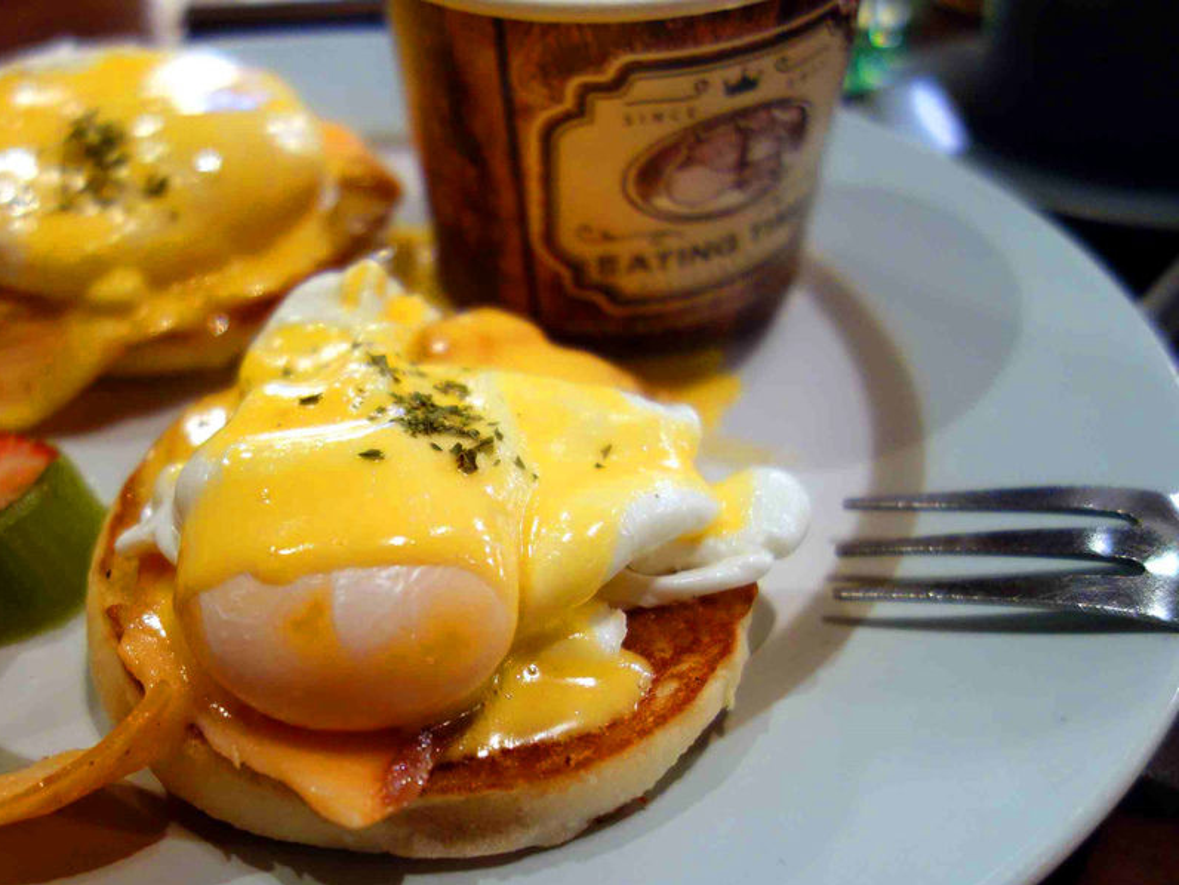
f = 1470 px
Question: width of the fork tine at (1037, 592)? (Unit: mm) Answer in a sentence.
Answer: The true width of the fork tine at (1037, 592) is 5mm.

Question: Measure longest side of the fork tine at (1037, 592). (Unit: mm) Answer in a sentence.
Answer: The real-world length of the fork tine at (1037, 592) comes to approximately 46mm.

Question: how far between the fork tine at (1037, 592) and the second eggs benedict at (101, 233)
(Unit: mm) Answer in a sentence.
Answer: A straight line from the fork tine at (1037, 592) to the second eggs benedict at (101, 233) would be 163mm long.

